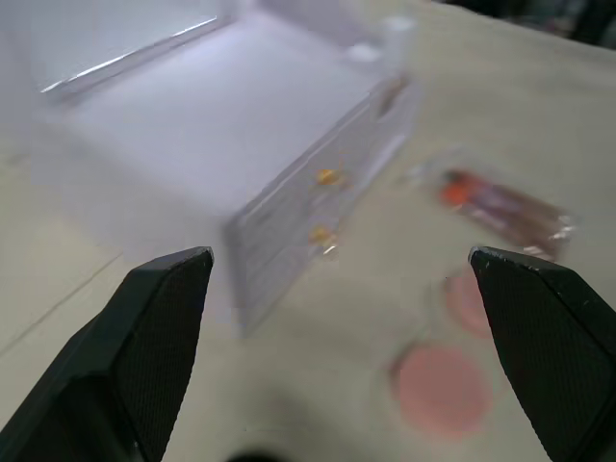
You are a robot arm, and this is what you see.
- point 101,150 depth from viewpoint: 185 mm
- excess range of point 122,86 relative to point 204,194: 44 mm
- point 194,33 range from camera: 254 mm
- real distance point 434,442 to point 101,150: 230 mm
- point 434,442 camera range: 205 mm
